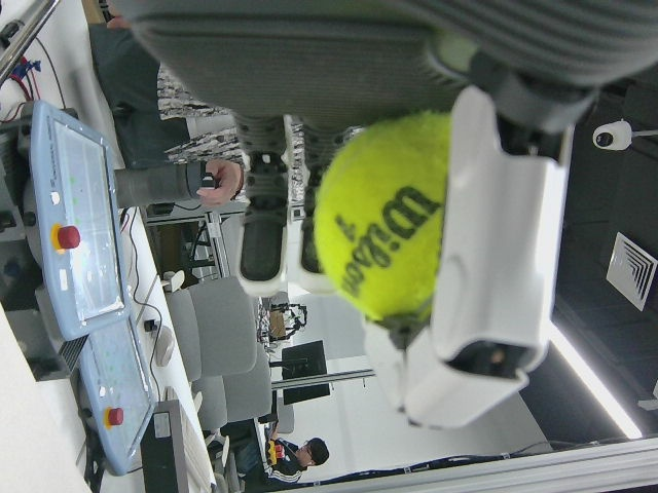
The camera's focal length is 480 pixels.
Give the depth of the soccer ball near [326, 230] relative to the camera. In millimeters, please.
No soccer ball in view, so I can't say.

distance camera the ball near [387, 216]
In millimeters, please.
Approx. 102 mm

